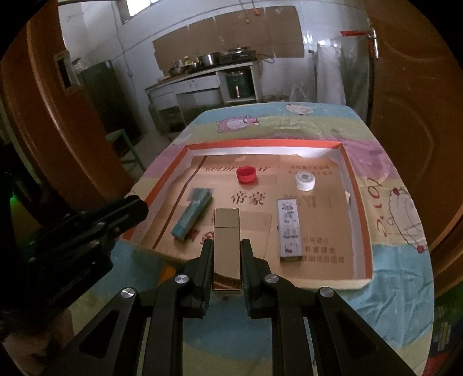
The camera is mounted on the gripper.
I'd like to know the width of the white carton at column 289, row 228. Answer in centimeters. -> 2.5 cm or so.
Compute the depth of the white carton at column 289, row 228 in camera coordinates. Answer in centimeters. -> Looks like 18.7 cm.
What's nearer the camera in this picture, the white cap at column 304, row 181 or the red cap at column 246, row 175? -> The white cap is nearer.
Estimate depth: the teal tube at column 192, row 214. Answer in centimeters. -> Around 23.6 cm.
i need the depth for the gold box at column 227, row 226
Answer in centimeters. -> 12.1 cm, roughly.
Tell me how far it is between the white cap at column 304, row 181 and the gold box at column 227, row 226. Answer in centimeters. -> Approximately 15.3 cm.
